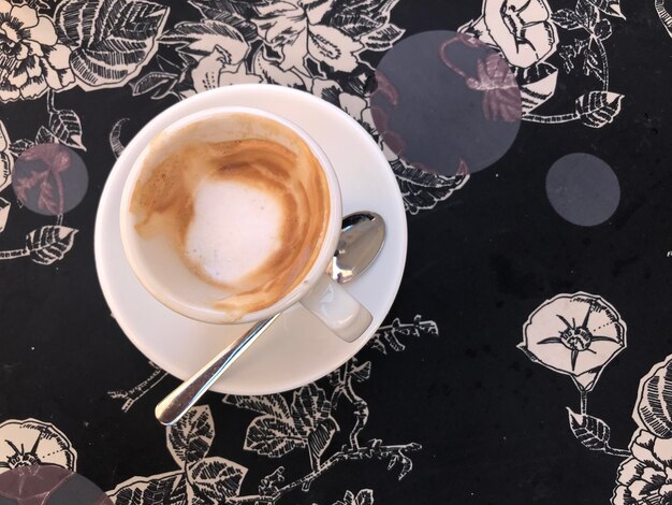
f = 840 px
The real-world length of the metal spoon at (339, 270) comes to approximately 0.143 m.
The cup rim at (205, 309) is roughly 0.095 m across.
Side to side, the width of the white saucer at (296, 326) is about 0.148 m.
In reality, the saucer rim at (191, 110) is 0.147 m wide.
